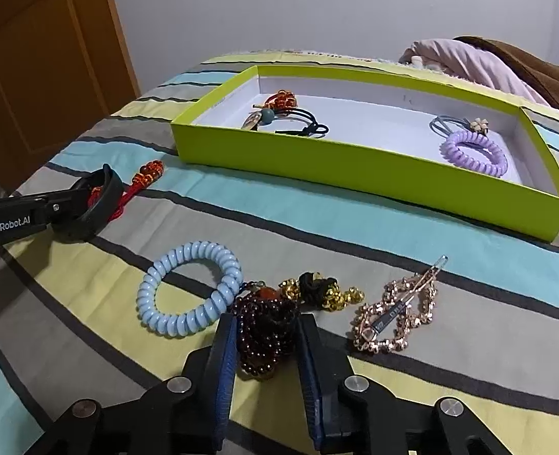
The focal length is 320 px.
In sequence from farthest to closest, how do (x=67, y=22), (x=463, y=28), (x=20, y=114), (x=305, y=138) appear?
(x=463, y=28), (x=20, y=114), (x=67, y=22), (x=305, y=138)

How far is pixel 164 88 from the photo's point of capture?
38.5 centimetres

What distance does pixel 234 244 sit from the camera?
16.8cm

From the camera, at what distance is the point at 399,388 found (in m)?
0.106

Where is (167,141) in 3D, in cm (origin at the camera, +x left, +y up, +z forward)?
(9.9, 7.8, 26.2)

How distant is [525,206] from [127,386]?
0.225 m

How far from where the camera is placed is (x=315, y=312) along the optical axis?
0.136m

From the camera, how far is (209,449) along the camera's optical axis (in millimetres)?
59

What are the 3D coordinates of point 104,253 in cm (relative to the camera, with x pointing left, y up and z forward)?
(10.8, -1.5, 17.3)

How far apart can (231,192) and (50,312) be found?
0.136 m

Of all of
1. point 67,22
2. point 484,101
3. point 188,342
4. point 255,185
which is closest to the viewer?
point 188,342

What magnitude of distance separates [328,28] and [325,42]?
0.209ft

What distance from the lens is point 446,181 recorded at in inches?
6.15

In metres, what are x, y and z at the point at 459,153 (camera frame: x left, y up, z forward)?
(-0.131, 0.055, 0.199)

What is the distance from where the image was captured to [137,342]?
0.423 ft

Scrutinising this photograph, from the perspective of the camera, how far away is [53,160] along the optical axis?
280 mm

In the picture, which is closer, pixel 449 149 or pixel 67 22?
pixel 449 149

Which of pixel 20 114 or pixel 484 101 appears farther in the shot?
pixel 20 114

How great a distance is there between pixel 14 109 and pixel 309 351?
1.494 meters

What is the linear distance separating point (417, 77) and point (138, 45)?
1.221 m

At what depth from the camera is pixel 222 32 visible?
1.085m

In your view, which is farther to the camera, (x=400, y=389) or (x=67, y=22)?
(x=67, y=22)

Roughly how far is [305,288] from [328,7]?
4.191ft
